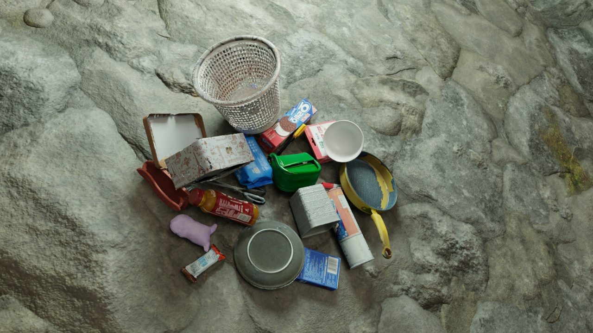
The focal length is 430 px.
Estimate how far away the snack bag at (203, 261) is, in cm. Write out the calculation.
Edges: (186, 276), (219, 250)
Physical size across the line of sight: about 9.8 cm
Size in the image = sqrt((219 - 186)^2 + (276 - 250)^2) = 42 px
Depth = focal length * physical size / size in the image = 430 * 9.8 / 42 = 100.3 cm
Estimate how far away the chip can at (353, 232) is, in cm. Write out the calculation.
Edges: (328, 190), (362, 264)
Physical size across the line of sight: about 22.1 cm
Size in the image = sqrt((362 - 328)^2 + (264 - 190)^2) = 81 px
Depth = focal length * physical size / size in the image = 430 * 22.1 / 81 = 117.3 cm
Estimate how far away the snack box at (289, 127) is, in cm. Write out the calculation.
Edges: (261, 148), (312, 105)
Physical size across the line of sight: about 19.4 cm
Size in the image = sqrt((312 - 261)^2 + (148 - 105)^2) = 67 px
Depth = focal length * physical size / size in the image = 430 * 19.4 / 67 = 124.5 cm
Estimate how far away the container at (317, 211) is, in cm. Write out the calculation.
Edges: (304, 186), (320, 233)
Physical size across the line of sight: about 13.1 cm
Size in the image = sqrt((320 - 304)^2 + (233 - 186)^2) = 50 px
Depth = focal length * physical size / size in the image = 430 * 13.1 / 50 = 112.7 cm
